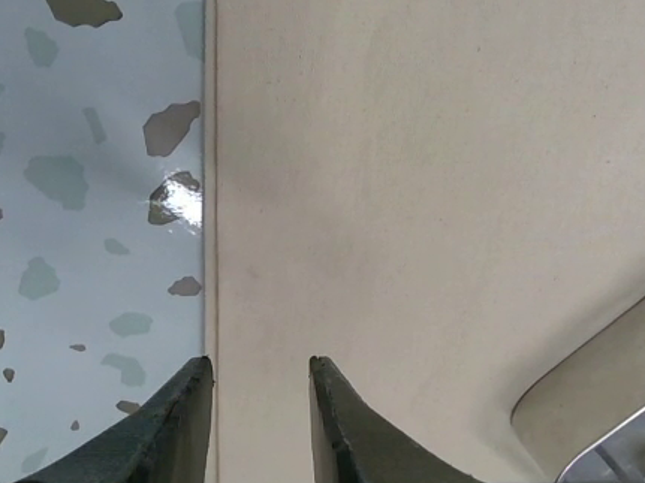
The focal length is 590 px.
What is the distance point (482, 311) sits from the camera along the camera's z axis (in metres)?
0.25

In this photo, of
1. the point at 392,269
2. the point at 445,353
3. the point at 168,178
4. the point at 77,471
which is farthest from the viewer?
the point at 445,353

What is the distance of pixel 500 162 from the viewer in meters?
0.21

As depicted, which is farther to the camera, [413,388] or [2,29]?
[413,388]

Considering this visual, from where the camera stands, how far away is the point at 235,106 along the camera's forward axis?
0.567 feet

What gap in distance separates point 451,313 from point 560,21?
0.12 meters

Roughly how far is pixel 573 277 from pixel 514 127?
0.278 feet

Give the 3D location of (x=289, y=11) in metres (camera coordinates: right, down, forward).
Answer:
(-0.009, -0.064, 0.165)

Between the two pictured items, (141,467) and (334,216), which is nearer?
(141,467)

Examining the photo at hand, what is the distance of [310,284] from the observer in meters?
0.21

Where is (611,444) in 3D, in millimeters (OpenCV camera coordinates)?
(169, 119, 341)

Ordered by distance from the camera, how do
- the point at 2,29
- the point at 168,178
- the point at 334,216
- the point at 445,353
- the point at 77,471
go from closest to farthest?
the point at 77,471
the point at 2,29
the point at 168,178
the point at 334,216
the point at 445,353

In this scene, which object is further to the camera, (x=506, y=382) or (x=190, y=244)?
(x=506, y=382)

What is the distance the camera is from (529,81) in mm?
200

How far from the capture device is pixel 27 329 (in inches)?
7.41

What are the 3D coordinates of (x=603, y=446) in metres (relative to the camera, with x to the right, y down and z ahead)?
(0.164, 0.119, 0.340)

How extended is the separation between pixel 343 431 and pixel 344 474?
0.02 metres

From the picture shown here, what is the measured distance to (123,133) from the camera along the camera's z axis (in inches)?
6.59

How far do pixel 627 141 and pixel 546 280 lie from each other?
0.208 ft

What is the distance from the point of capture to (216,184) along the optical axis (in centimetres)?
18.4

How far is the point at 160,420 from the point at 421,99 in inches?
5.28

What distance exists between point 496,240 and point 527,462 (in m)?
0.16

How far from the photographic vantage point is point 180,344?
21.1cm
